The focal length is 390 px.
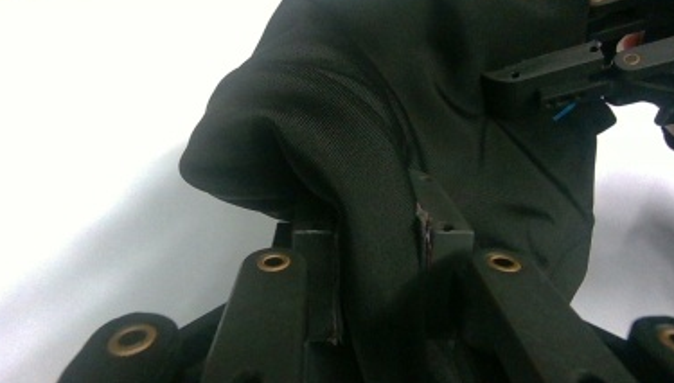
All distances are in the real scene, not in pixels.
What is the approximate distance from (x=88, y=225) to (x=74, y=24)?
15.5 centimetres

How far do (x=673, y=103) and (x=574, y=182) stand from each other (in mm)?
48

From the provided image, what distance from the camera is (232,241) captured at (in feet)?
0.700

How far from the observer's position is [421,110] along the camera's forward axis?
14.6 centimetres

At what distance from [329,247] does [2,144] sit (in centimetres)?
21.8

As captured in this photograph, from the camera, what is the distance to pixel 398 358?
0.082 meters

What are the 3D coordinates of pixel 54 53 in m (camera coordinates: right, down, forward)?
(-0.181, -0.089, 0.244)

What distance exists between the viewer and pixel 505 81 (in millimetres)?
161

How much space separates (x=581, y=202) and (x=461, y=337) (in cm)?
14.8

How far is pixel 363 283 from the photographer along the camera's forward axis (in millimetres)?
82

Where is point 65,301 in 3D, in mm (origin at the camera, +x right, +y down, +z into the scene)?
(-126, 51, 178)

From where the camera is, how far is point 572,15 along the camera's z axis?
0.523 ft

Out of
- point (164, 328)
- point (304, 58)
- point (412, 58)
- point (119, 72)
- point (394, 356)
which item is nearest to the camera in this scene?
point (164, 328)

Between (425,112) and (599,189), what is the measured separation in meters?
0.267

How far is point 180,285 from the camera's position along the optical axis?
0.195 m

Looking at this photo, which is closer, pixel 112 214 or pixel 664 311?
pixel 112 214

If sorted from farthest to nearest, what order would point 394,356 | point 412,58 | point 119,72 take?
1. point 119,72
2. point 412,58
3. point 394,356

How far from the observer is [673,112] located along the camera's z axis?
0.160 metres

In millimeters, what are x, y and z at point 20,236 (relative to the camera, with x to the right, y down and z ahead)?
(-154, 22, 185)

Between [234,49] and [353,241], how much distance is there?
0.809 feet

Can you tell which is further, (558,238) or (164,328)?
(558,238)

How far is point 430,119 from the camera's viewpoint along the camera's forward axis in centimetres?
15.1

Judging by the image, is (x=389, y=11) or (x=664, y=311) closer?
(x=389, y=11)
